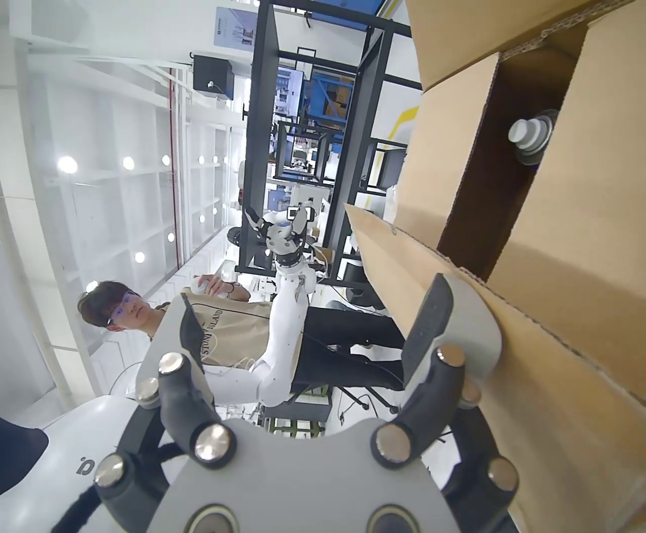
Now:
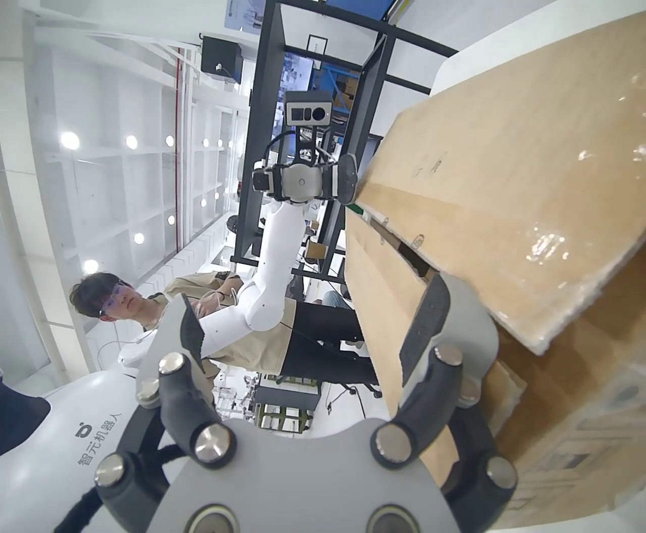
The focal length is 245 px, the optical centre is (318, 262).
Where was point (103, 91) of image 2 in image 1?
[98, 114]
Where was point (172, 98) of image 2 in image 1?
[166, 118]
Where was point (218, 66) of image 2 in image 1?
[210, 84]
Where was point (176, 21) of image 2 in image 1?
[166, 42]
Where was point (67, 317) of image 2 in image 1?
[71, 340]
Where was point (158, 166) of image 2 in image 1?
[156, 186]
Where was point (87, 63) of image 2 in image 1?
[80, 87]
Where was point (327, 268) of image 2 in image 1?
[335, 272]
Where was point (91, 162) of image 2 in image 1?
[89, 184]
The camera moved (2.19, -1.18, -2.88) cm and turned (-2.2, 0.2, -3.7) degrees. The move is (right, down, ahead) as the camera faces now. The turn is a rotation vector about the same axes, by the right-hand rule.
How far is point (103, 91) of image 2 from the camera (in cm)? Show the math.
Same point in image 1: (98, 114)
Lens distortion: too large to triangulate
Depth by eye ≈ 302.0 cm
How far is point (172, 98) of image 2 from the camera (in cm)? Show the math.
Same point in image 1: (166, 118)
Lens distortion: too large to triangulate
Depth by eye ≈ 430.6 cm
